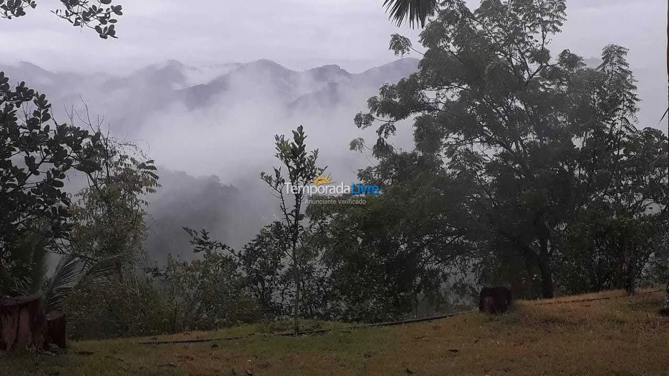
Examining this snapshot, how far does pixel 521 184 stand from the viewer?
1556 centimetres

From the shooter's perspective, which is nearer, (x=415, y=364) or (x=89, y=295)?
(x=415, y=364)

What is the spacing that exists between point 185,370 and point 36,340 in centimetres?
154

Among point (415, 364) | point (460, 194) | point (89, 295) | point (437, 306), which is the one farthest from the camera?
point (437, 306)

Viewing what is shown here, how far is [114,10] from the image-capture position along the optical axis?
5465 millimetres

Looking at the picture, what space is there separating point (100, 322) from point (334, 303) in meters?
5.05

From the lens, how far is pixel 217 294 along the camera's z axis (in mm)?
10703

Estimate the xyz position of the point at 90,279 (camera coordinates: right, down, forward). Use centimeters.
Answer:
(-322, 121, 721)

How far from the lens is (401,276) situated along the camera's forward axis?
1616 cm

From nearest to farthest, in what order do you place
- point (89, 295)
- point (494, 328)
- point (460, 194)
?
point (494, 328), point (89, 295), point (460, 194)

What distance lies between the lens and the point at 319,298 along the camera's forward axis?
12781mm

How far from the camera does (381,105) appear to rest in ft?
56.4

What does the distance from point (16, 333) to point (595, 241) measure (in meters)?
10.1

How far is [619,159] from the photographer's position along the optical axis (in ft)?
50.6

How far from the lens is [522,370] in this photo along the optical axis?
5613mm

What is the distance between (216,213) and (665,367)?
40887 millimetres

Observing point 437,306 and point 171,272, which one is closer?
point 171,272

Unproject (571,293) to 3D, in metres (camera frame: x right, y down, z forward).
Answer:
(5.14, 2.30, 11.87)

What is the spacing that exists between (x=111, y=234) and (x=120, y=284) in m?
1.48

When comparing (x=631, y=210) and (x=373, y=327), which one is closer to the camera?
(x=373, y=327)

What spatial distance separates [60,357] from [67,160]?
2026mm

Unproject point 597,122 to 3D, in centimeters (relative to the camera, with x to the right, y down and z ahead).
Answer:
(716, -177, 1491)

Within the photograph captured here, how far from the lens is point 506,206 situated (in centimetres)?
1566
